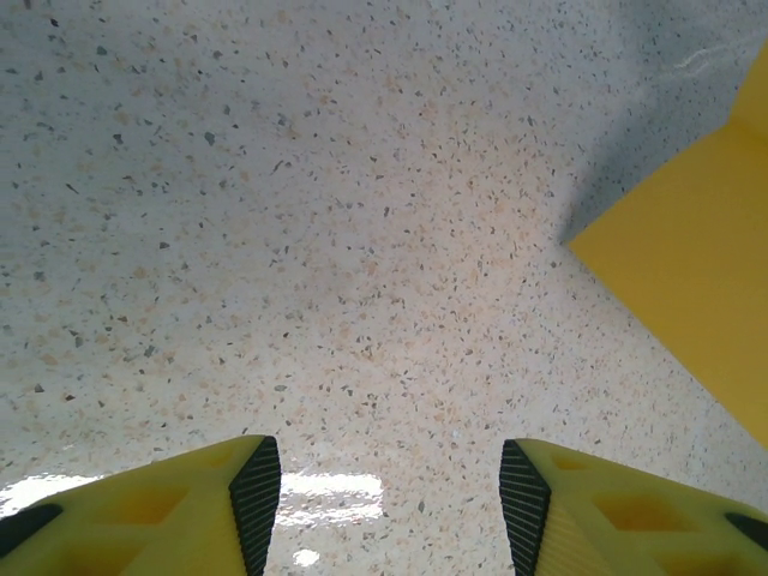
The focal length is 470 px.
> Relative to where the hand is now, is the thin orange-yellow paper sheet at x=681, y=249 left or right? Answer in a sentence.
The side of the gripper that the thin orange-yellow paper sheet is on is the right.
